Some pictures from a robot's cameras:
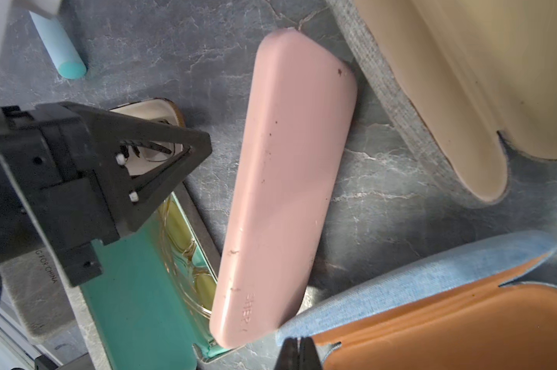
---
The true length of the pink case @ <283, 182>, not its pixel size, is 6.4 inches.
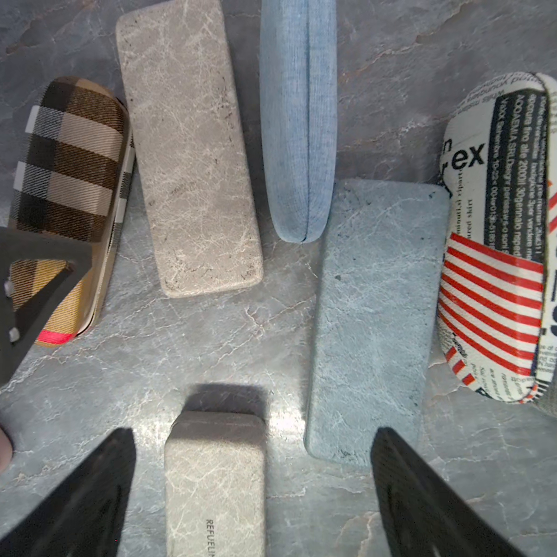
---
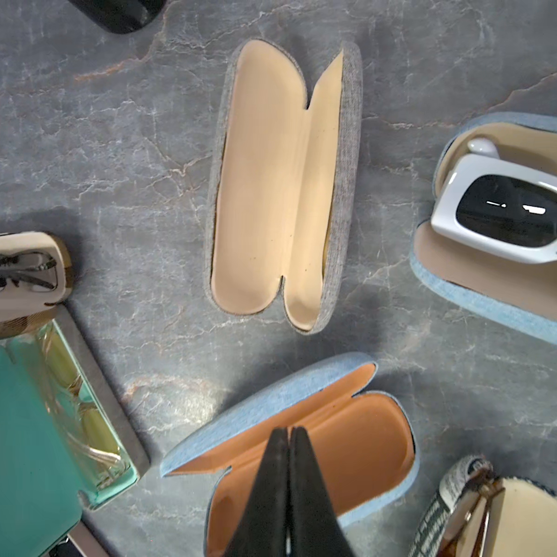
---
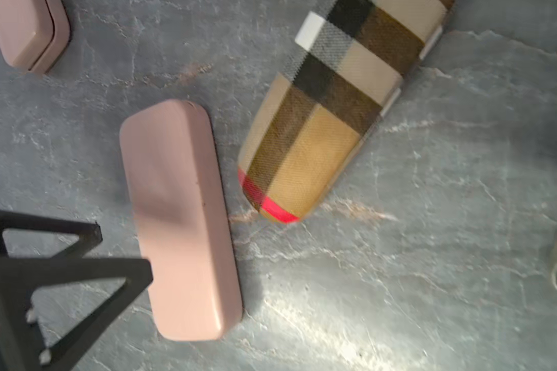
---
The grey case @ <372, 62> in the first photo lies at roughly 4.9 inches from the camera.
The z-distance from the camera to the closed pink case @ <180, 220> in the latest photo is 9.5 inches.
